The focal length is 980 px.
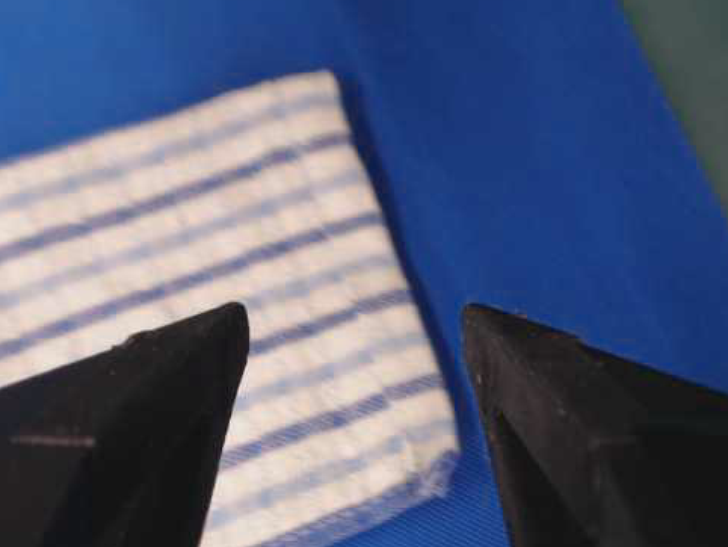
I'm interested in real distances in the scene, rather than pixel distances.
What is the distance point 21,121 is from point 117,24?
1.79 inches

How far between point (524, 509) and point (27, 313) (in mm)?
187

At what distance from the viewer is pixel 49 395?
0.317ft

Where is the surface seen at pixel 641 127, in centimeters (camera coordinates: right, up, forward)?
(9.2, 4.9, 32.6)

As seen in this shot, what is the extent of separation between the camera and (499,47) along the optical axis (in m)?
0.332

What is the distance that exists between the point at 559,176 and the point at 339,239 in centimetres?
7.6

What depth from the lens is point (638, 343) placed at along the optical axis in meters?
0.295

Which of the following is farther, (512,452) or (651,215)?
(651,215)

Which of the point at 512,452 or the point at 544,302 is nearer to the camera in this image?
the point at 512,452

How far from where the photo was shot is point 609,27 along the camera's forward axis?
0.341 metres

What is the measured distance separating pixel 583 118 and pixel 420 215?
68 millimetres

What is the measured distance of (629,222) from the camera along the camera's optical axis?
12.25 inches

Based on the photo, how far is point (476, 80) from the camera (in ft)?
1.069

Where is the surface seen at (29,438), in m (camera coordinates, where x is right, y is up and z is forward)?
(-0.028, -0.014, 0.083)

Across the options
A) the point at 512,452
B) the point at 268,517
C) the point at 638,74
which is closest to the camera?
the point at 512,452

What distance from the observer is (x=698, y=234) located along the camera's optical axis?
312mm

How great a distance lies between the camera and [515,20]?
1.108ft

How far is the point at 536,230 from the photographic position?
0.307 meters

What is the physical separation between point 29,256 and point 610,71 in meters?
0.198

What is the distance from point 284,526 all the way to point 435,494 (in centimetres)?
4.3

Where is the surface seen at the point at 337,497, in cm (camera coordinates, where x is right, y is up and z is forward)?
(-0.7, -6.1, 26.9)

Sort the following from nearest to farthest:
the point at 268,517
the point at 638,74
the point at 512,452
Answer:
the point at 512,452, the point at 268,517, the point at 638,74

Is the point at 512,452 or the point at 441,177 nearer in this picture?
the point at 512,452
